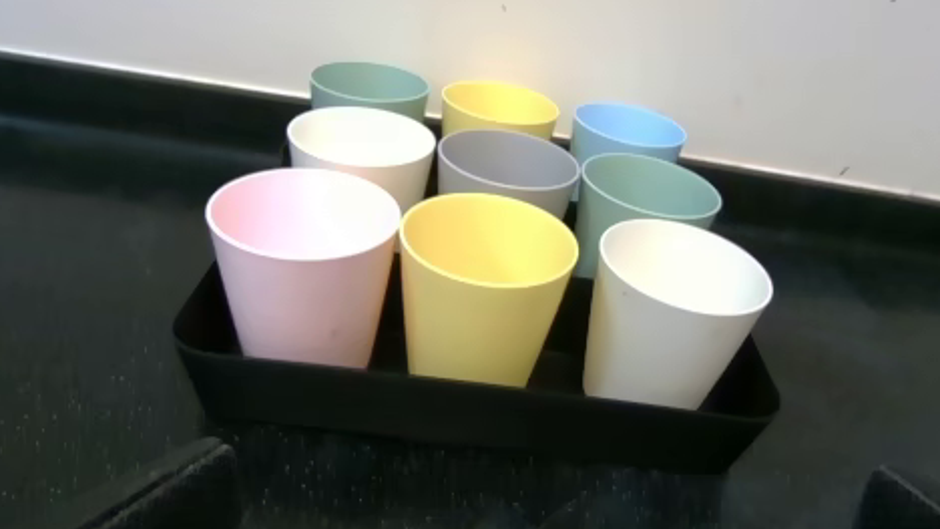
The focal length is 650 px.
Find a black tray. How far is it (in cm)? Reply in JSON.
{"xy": [378, 401], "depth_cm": 27.1}
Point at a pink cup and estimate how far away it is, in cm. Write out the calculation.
Pixel: (302, 222)
Edges: (288, 358), (307, 170)
Size in the image = √((307 - 288)² + (358 - 170)²) = 189 px
Physical size ≈ 8.4 cm
Depth = focal length × physical size / size in the image = 650 × 8.4 / 189 = 28.9 cm
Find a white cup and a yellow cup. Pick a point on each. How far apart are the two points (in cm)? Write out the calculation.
White cup: at (677, 310), depth ≈ 25.1 cm
Yellow cup: at (491, 248), depth ≈ 30.5 cm
Difference across the image ≈ 7.9 cm
Depth difference = 30.5 - 25.1 = 5.4 cm
Straight-line distance = √(difference across the image² + depth difference²) = √(7.9² + 5.4²) = 9.6 cm
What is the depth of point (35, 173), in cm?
42.8
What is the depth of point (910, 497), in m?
0.086
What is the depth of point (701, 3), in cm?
44.4
